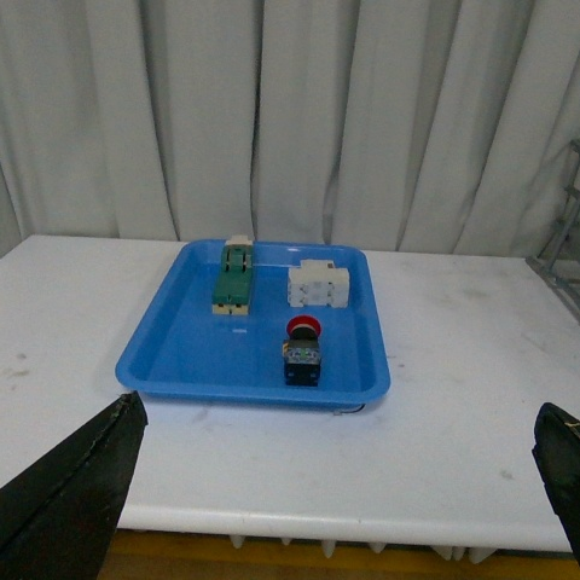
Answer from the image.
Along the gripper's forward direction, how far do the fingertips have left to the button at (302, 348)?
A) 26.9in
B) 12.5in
B)

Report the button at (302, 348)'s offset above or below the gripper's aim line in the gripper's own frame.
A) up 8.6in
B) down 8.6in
B)

